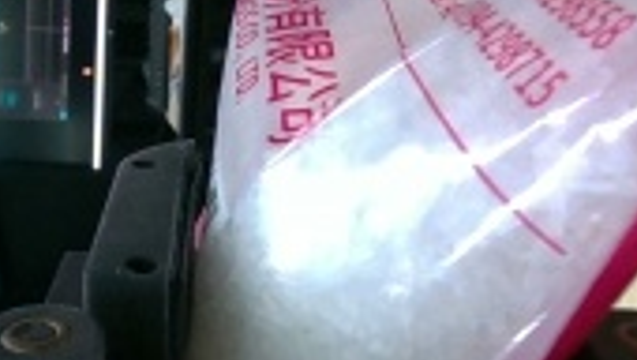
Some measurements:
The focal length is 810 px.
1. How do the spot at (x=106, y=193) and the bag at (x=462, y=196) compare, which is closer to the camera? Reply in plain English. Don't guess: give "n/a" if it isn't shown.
Looking at the spot at (x=106, y=193) and the bag at (x=462, y=196), what sits nearer the lens is the bag at (x=462, y=196).
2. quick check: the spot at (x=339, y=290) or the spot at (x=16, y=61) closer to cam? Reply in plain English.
Checking the spot at (x=339, y=290) against the spot at (x=16, y=61), the one with less depth is the spot at (x=339, y=290).
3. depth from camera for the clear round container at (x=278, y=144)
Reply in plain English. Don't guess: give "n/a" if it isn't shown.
n/a
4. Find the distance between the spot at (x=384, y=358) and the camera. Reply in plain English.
From where the picture was taken, the spot at (x=384, y=358) is about 7.7 cm away.
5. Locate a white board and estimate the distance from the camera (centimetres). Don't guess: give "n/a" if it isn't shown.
n/a
